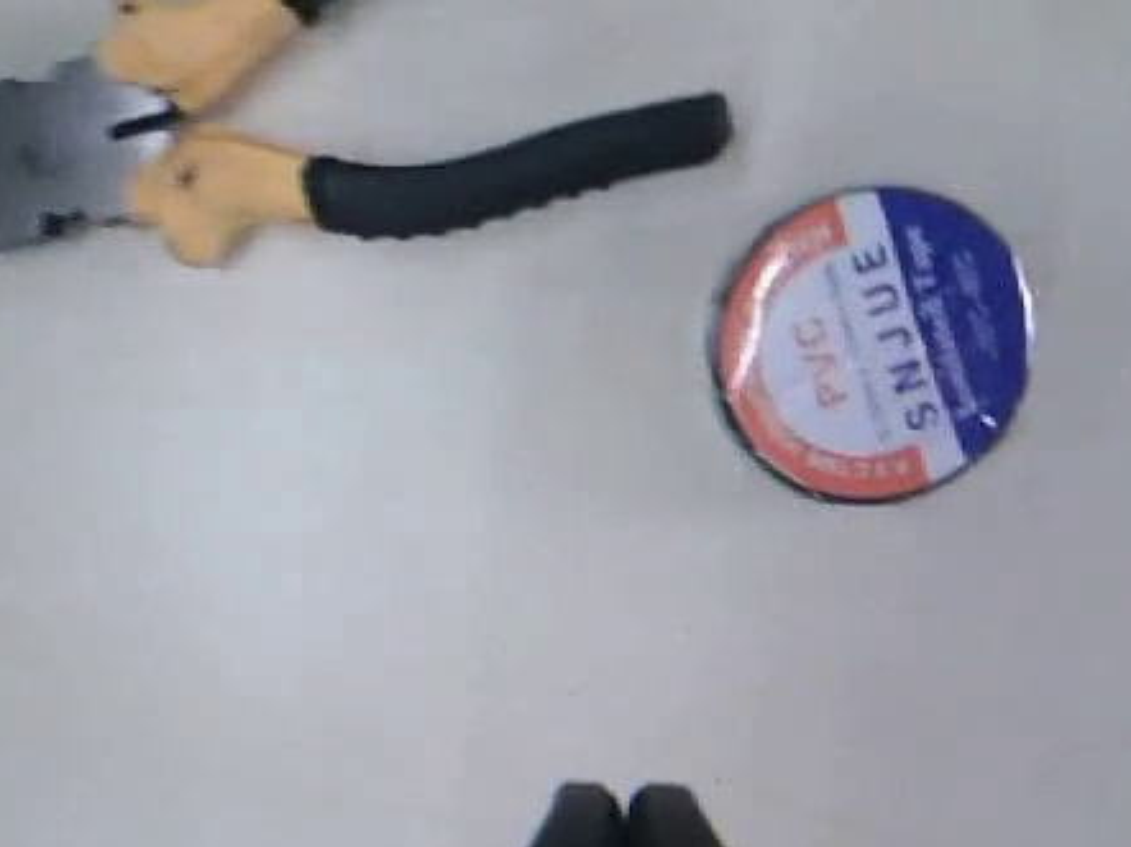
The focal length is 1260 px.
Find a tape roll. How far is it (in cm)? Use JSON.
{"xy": [873, 344], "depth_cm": 21.0}
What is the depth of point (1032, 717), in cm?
23.5
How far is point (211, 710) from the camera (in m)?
0.239
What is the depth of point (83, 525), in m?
0.234
